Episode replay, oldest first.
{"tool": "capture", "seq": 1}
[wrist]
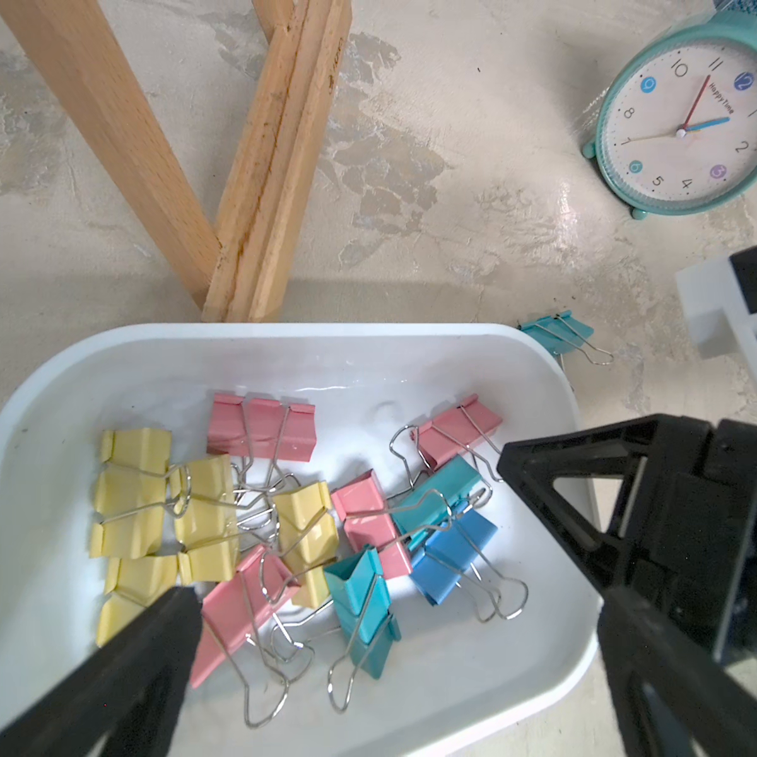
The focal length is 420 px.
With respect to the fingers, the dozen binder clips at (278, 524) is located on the left.
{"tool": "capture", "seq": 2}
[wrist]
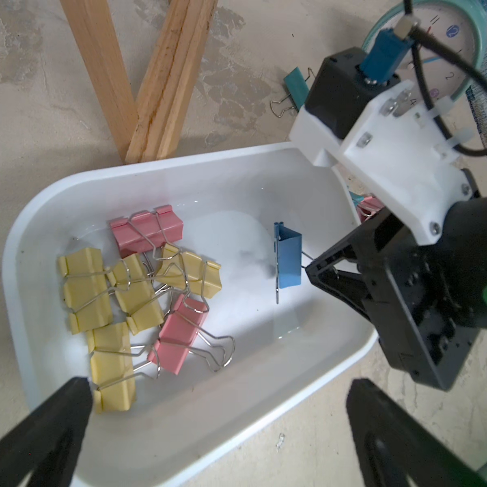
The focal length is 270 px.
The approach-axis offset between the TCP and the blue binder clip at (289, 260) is 6in.
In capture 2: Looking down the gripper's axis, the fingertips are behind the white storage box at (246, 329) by 4in.
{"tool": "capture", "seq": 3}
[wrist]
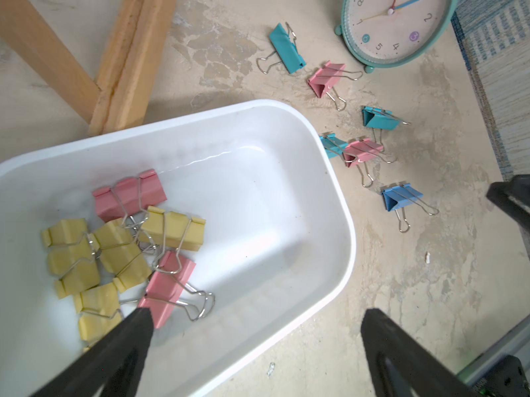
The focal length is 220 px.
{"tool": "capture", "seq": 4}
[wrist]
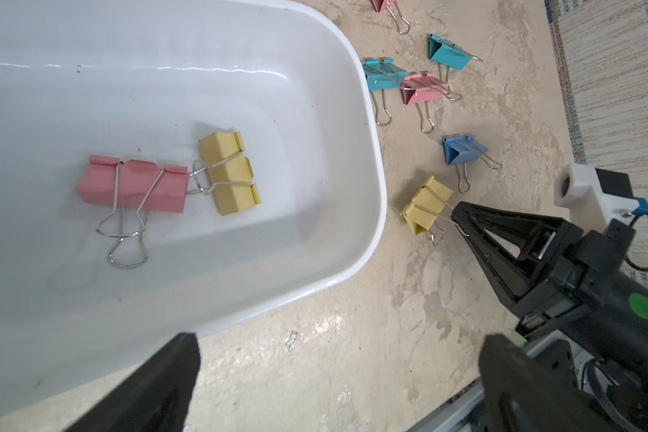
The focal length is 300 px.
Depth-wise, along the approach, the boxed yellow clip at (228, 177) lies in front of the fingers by 4in.
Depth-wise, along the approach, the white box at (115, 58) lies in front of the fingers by 5in.
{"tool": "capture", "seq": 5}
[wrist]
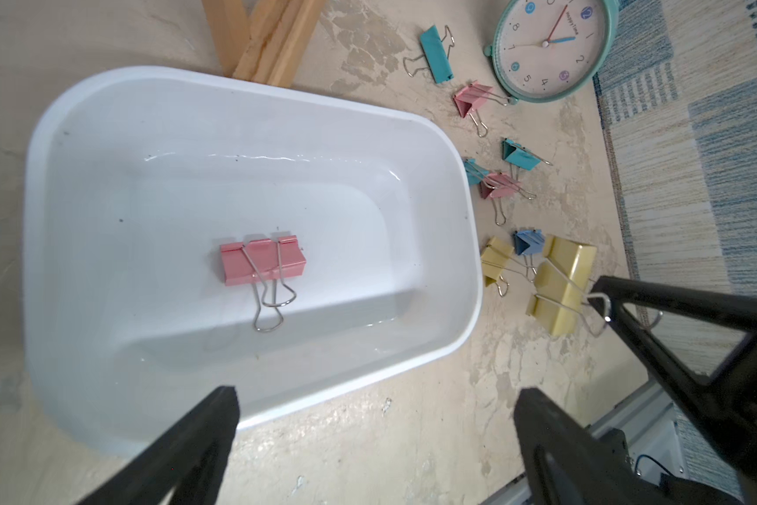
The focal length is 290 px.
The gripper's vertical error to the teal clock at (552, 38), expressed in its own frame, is 5in up.
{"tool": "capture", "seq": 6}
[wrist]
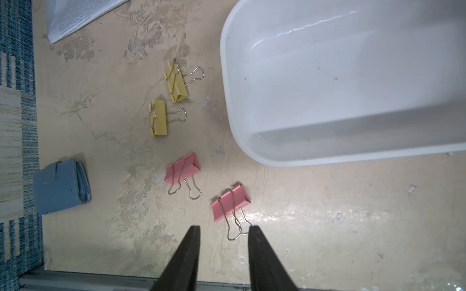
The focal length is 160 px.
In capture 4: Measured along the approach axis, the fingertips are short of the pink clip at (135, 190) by 3in.
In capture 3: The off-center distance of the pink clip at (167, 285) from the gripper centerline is 3in to the left.
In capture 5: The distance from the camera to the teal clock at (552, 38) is 13in.
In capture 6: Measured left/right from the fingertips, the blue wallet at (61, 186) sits 11in to the left.
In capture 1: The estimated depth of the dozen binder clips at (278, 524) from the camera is 8in.
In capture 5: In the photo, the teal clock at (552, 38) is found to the right of the gripper.
